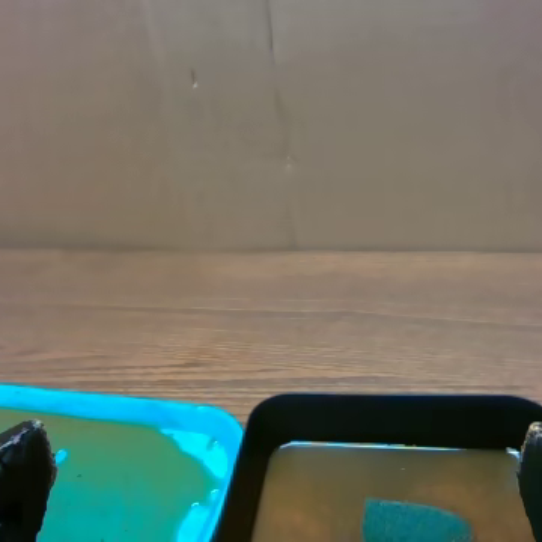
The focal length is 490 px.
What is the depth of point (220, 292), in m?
0.573
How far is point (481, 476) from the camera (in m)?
0.298
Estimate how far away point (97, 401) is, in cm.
39.2
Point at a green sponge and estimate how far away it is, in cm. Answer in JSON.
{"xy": [396, 520], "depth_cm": 24.5}
